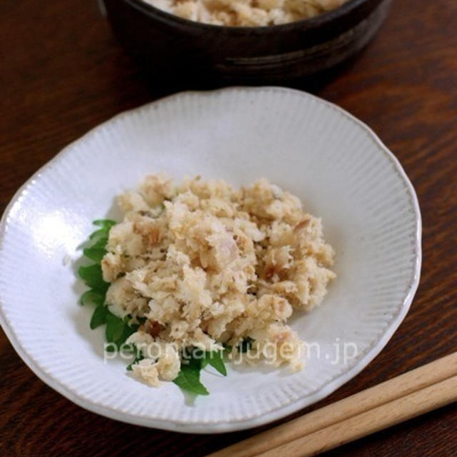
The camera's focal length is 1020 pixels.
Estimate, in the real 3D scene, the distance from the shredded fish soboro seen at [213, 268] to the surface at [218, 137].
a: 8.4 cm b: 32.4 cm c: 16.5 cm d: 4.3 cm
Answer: a
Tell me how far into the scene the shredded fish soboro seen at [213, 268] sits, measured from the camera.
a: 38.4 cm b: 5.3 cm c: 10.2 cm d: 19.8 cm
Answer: a
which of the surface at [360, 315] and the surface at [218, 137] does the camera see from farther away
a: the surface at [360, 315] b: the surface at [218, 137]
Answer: b
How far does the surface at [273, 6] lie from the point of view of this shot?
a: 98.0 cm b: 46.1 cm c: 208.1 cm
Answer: b
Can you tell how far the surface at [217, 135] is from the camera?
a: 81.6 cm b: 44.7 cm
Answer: b
